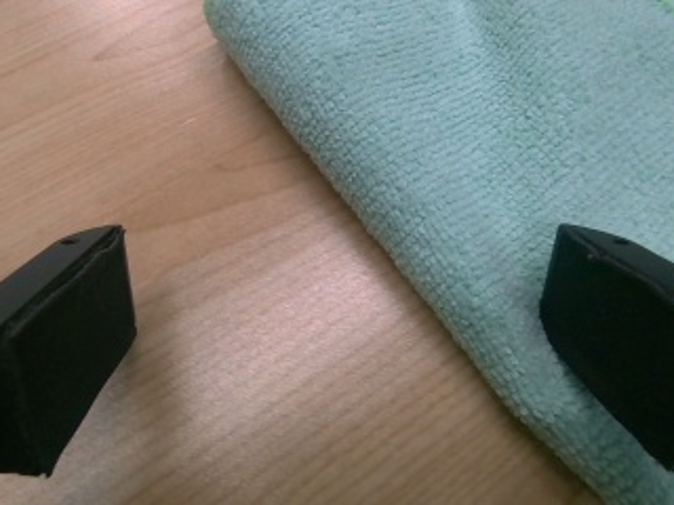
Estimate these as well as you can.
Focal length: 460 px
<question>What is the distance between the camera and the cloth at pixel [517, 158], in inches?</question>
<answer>It's about 4.2 in away.</answer>
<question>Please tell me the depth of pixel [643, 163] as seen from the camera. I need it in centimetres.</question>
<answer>Roughly 11.1 cm from the viewpoint.</answer>
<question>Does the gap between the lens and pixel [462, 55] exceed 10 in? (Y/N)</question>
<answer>N</answer>
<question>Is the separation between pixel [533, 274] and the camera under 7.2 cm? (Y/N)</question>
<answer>N</answer>
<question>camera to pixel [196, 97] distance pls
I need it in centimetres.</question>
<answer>Close to 12.5 cm.</answer>
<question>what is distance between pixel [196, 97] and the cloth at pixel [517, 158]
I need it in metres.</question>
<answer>Around 0.085 m, point to point.</answer>
